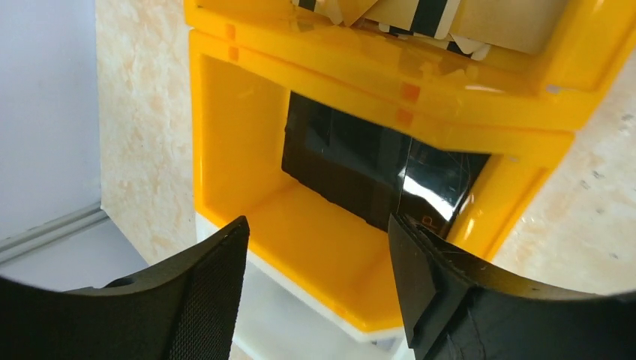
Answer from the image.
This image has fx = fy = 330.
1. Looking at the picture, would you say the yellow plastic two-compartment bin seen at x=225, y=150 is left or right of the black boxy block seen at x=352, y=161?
left
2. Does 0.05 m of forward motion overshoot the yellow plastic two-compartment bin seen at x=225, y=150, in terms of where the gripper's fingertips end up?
no
